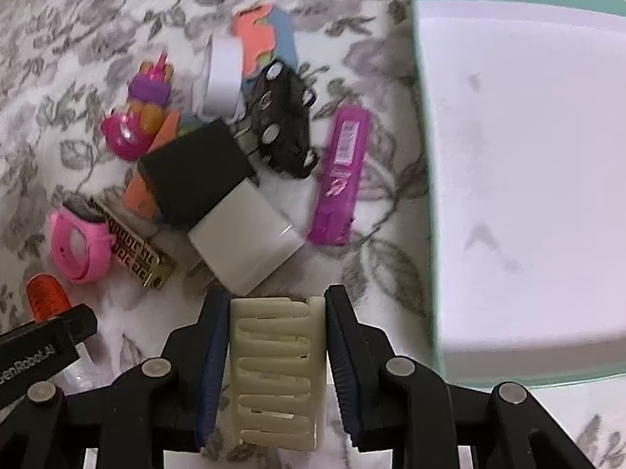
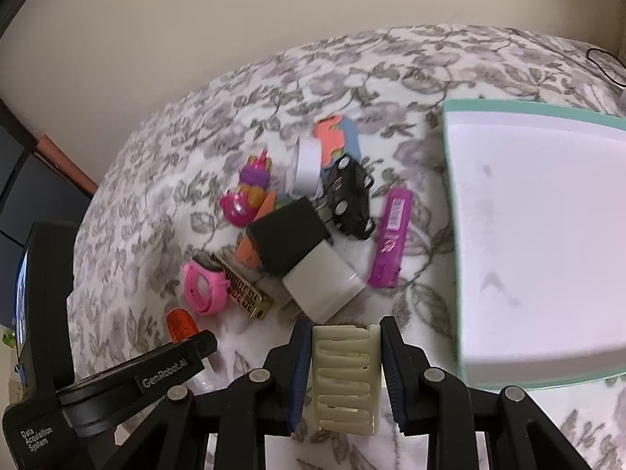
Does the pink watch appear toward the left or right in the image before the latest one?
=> Left.
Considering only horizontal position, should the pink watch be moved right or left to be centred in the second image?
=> Right.
